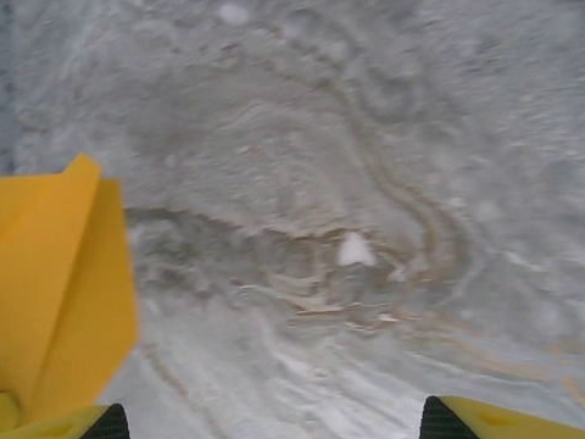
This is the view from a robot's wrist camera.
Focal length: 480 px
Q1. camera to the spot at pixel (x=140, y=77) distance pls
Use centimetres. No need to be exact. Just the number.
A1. 39

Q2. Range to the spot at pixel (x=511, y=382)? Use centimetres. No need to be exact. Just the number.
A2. 19

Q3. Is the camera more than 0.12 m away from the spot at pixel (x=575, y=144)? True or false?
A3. True

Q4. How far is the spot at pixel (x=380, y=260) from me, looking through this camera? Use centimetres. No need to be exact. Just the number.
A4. 24

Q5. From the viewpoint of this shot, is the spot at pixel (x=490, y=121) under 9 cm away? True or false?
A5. False

